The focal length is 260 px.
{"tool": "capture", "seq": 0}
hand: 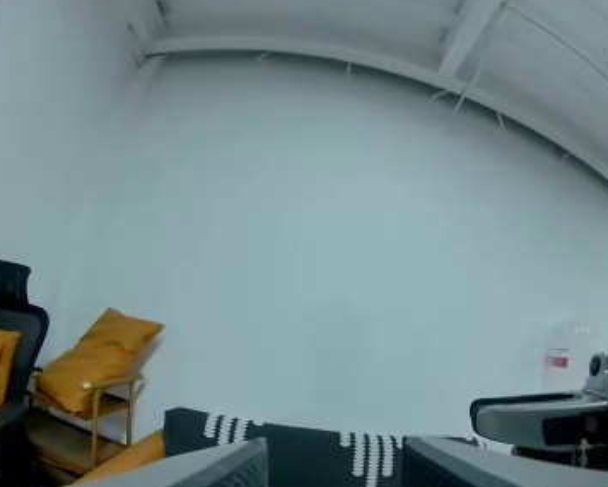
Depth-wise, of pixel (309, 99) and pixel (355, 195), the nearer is pixel (355, 195).
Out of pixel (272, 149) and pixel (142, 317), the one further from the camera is pixel (272, 149).
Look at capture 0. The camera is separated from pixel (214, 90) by 5.1 feet.
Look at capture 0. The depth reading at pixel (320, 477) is 2.4 feet.
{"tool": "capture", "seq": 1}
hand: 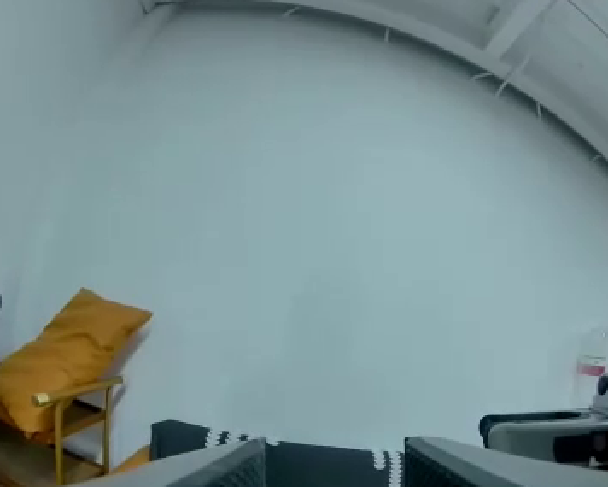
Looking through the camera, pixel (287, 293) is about 2.9 feet away.
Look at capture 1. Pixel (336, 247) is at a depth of 3.1 feet.
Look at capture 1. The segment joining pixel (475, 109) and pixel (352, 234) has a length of 3.6 feet.
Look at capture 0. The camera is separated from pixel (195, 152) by 4.5 feet.
